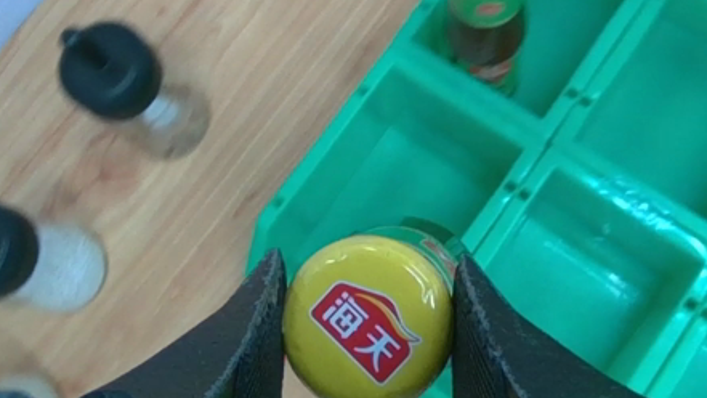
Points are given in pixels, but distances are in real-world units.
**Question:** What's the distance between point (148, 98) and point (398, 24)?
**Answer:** They're about 202 millimetres apart.

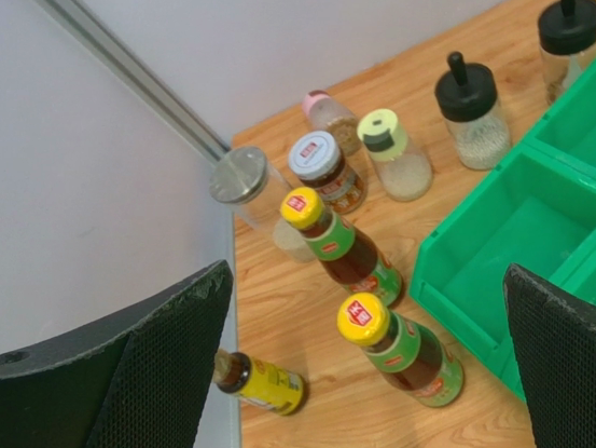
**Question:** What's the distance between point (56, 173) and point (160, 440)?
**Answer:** They're about 467 millimetres apart.

